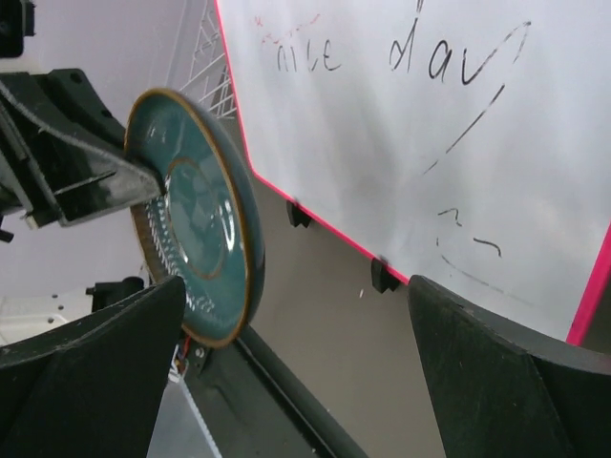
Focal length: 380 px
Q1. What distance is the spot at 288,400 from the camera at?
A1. 40.8 centimeters

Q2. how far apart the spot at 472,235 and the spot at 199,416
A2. 47.3 centimeters

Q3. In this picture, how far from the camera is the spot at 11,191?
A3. 26.8 centimeters

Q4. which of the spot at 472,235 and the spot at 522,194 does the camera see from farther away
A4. the spot at 472,235

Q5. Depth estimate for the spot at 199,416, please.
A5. 52.6 centimeters

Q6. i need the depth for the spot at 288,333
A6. 42.9 centimeters

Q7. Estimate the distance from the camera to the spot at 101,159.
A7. 23.0 centimeters

